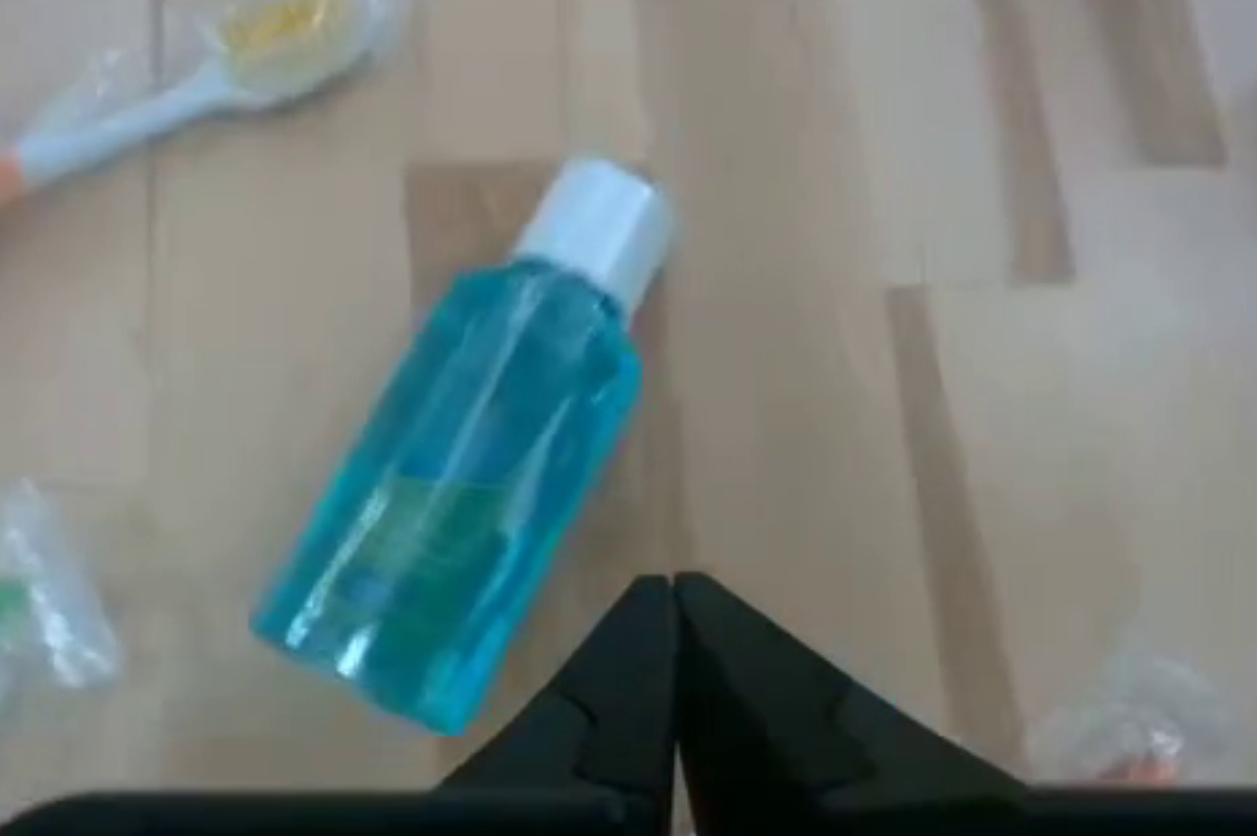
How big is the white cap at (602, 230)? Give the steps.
Actual size ≈ 2.2 cm
Edges: (546, 198), (661, 263)
Size in pixels = √((661 − 546)² + (263 − 198)²) = 132 px
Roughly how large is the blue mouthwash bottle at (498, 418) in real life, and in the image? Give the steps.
Actual size ≈ 9.1 cm
Edges: (354, 684), (630, 177)
Size in pixels = √((630 − 354)² + (684 − 177)²) = 577 px
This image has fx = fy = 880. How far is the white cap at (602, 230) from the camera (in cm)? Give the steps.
Distance = focal length × actual size / size in pixels = 880 × 2.2 / 132 = 14.7 cm
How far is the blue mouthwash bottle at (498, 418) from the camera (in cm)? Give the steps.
Distance = focal length × actual size / size in pixels = 880 × 9.1 / 577 = 13.9 cm
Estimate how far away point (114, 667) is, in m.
0.13
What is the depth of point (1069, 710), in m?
0.16
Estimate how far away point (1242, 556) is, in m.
0.17
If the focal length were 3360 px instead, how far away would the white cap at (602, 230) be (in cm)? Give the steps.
Distance = focal length × actual size / size in pixels = 3360 × 2.2 / 132 = 56.0 cm
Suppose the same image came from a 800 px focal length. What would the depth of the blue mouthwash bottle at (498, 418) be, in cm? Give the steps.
Distance = focal length × actual size / size in pixels = 800 × 9.1 / 577 = 12.6 cm
